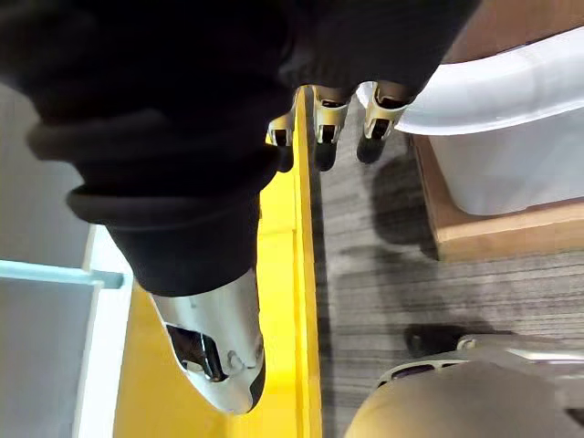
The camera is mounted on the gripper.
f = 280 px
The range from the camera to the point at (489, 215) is 37.4 cm.
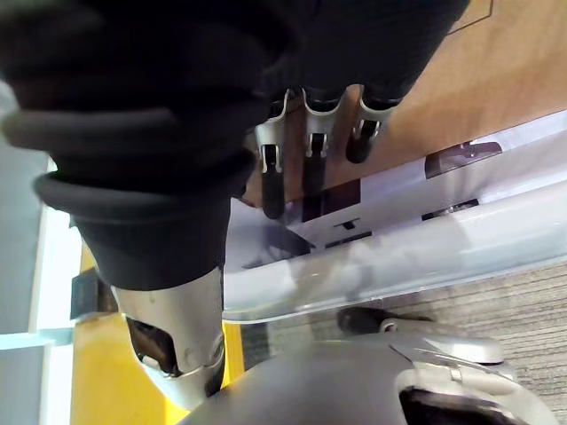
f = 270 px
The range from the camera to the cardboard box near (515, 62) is 13.6 cm.
